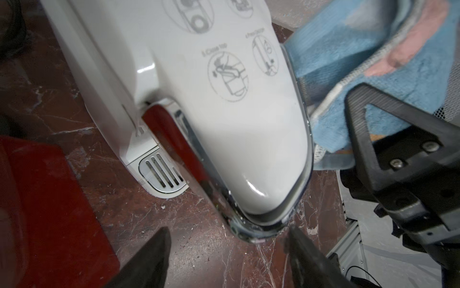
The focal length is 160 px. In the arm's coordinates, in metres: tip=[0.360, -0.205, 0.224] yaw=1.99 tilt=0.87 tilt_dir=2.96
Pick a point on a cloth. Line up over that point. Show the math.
Cloth: at (382, 43)
Spot straight below the gripper: (229, 234)
Error right in the picture ≈ 0.073 m
Error up in the picture ≈ 0.110 m
Picture right, in the arm's axes = (cos(yaw), sin(yaw)) = (cos(1.99), sin(1.99)) = (-0.407, 0.913)
Picture up, in the arm's axes = (-sin(yaw), cos(yaw)) = (-0.913, -0.407)
Move = error right × picture right + error up × picture up = 0.073 × (-0.407, 0.913) + 0.110 × (-0.913, -0.407) = (-0.130, 0.022) m
Goal = tip + move = (0.360, -0.205) + (-0.130, 0.022) = (0.230, -0.183) m
Distance to move = √((-0.130)² + 0.022²) = 0.132 m
Lined up before the move (within 0.02 m)? 0.132 ≥ 0.02, so no
